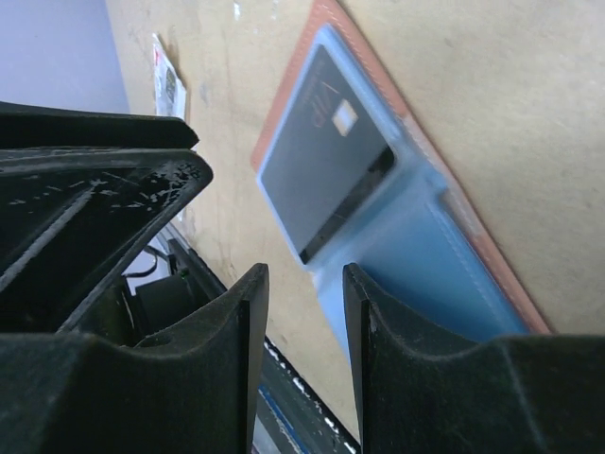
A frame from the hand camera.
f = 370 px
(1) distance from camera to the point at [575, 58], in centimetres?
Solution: 7.8 cm
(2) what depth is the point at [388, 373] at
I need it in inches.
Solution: 2.5 in
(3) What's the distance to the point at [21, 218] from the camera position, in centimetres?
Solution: 10.6 cm
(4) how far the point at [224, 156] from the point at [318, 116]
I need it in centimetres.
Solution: 14.1 cm
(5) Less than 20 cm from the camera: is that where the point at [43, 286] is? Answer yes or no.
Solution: Yes
